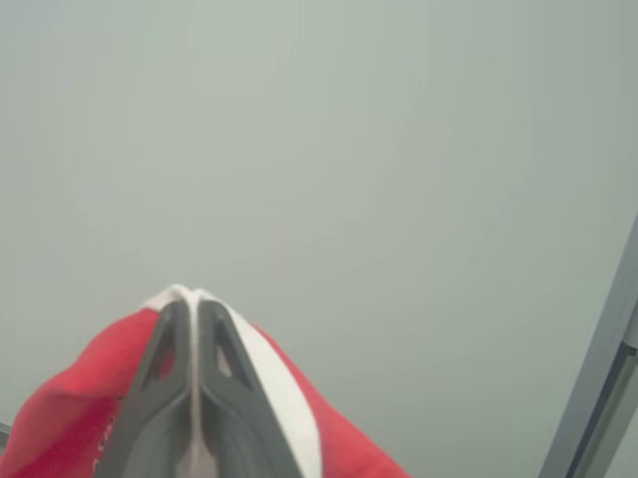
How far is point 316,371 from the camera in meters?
0.67

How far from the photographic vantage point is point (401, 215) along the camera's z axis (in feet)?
2.03

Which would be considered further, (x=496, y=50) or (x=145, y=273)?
(x=145, y=273)

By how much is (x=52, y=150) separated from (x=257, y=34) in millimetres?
343

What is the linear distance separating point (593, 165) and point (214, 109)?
0.43 meters

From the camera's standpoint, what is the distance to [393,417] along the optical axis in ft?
2.19

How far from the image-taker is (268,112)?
0.62 meters

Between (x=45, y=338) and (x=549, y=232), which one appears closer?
(x=549, y=232)

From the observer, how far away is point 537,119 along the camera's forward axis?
583mm

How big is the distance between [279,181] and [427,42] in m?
0.22

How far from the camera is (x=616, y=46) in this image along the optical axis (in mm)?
561

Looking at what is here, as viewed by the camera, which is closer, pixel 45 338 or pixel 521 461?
pixel 521 461

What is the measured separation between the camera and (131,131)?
2.115ft

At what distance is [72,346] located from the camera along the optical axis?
0.73 m

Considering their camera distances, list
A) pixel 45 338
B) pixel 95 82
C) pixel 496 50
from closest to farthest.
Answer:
1. pixel 496 50
2. pixel 95 82
3. pixel 45 338

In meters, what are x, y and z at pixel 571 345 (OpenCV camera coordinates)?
(0.287, 0.126, 0.623)

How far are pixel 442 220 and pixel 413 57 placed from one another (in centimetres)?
18.7

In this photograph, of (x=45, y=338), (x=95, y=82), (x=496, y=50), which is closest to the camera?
(x=496, y=50)

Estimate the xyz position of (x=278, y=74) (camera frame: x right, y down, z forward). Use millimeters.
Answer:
(-50, -198, 606)

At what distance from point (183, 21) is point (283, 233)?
29.8 centimetres

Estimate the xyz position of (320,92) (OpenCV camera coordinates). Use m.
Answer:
(0.000, -0.173, 0.604)

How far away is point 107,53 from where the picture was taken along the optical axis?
2.061 ft

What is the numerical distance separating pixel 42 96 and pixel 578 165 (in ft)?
2.25
